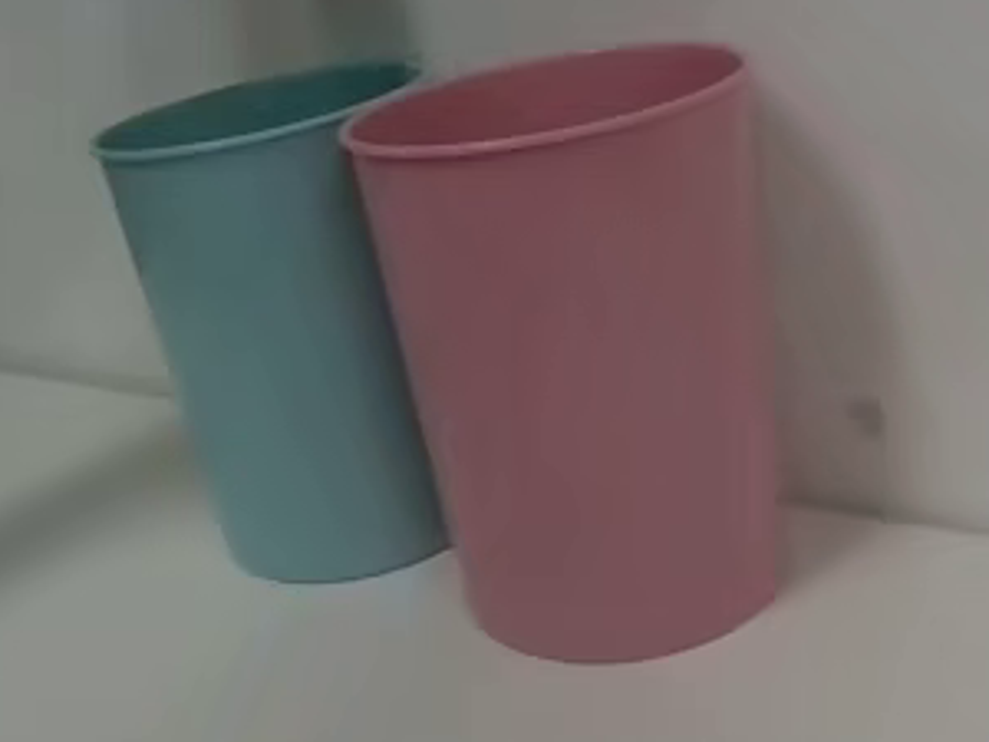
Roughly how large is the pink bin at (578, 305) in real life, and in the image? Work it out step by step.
True size ≈ 26.5 cm
Opposite edges: (535, 59), (676, 646)
Apparent size = sqrt((676 - 535)^2 + (646 - 59)^2) = 604 px
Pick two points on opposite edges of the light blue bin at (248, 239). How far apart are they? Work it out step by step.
True size ≈ 25.5 cm
Opposite edges: (254, 83), (282, 577)
Apparent size = sqrt((282 - 254)^2 + (577 - 83)^2) = 495 px
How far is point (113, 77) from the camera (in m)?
0.801
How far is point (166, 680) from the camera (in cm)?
58.7
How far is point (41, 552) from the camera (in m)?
0.725
